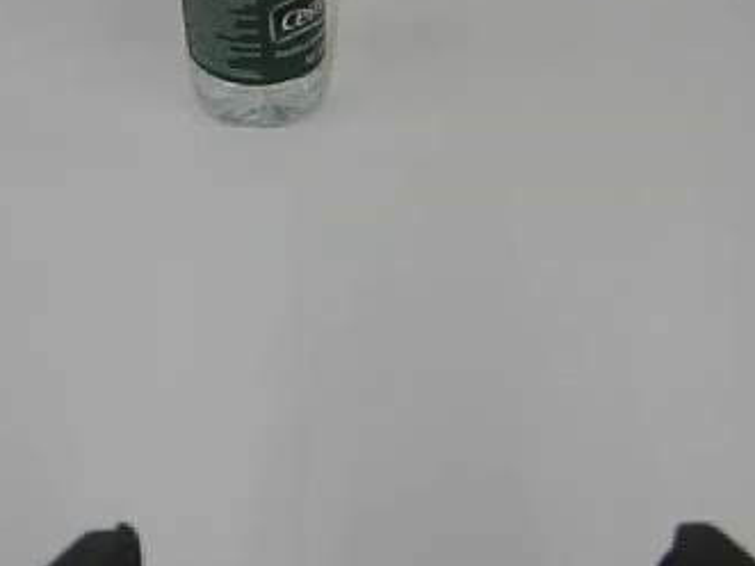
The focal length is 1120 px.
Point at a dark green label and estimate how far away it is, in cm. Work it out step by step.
Position in the image: (254, 26)
Endpoints: (186, 18), (325, 16)
Span in pixels = sqrt((325 - 186)^2 + (18 - 16)^2) = 139 px
True span ≈ 5.6 cm
Depth = focal length * true span / span in pixels = 1120 * 5.6 / 139 = 45.1 cm
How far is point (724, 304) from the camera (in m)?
0.441
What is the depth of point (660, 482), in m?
0.391
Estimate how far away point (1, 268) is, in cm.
43.7
